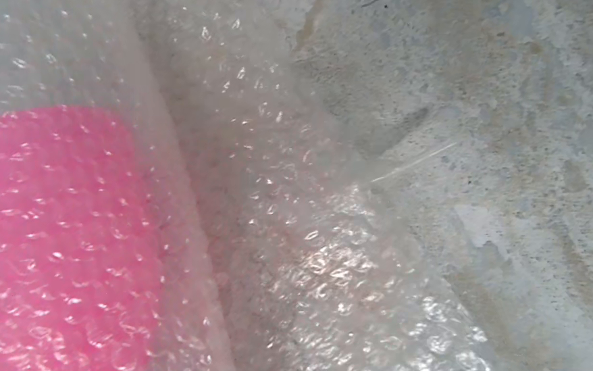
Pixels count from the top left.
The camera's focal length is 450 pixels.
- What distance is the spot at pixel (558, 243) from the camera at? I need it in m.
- Looks like 0.19 m.
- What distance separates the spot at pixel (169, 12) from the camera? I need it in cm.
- 23 cm or so.
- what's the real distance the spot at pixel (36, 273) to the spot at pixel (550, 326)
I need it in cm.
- Close to 18 cm.
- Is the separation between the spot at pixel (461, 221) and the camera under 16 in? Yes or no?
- yes
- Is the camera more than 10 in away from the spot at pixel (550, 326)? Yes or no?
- no
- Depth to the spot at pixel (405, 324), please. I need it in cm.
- I'd say 20 cm.
